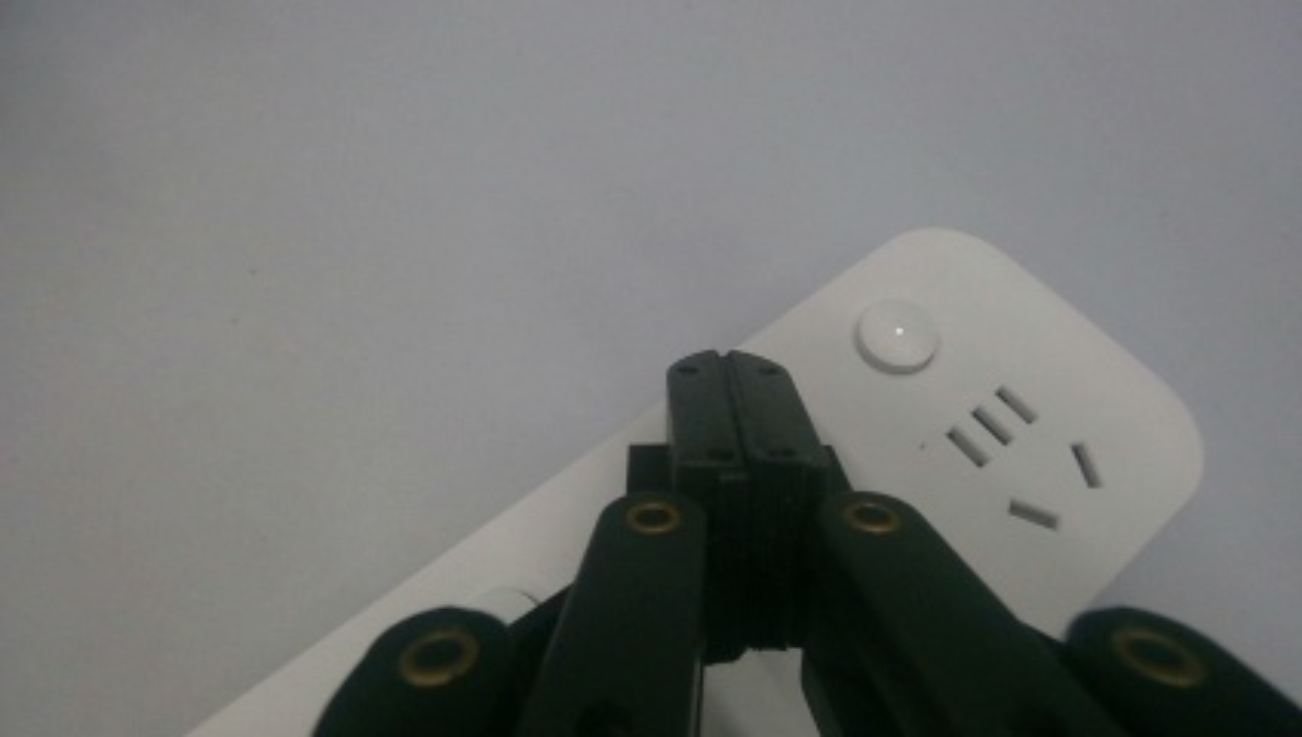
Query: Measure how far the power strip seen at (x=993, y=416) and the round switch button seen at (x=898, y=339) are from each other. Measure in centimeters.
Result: 2 cm
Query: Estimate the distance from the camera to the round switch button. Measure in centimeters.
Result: 12 cm
